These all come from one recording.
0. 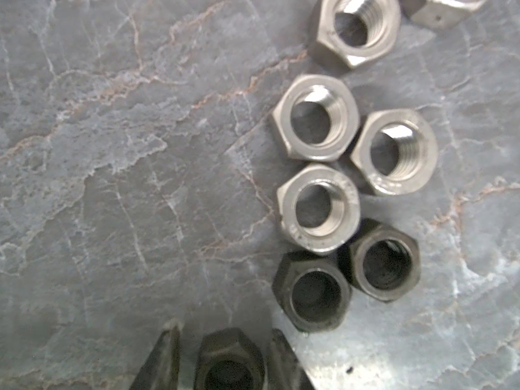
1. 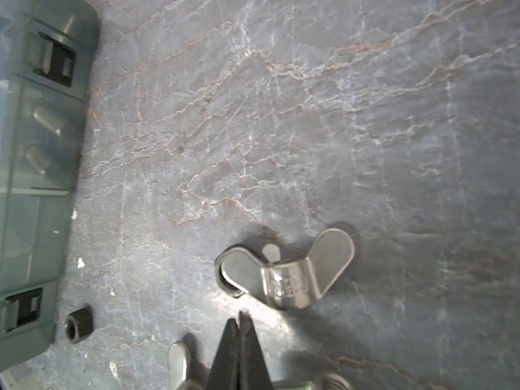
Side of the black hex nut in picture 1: left.
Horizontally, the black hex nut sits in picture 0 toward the right.
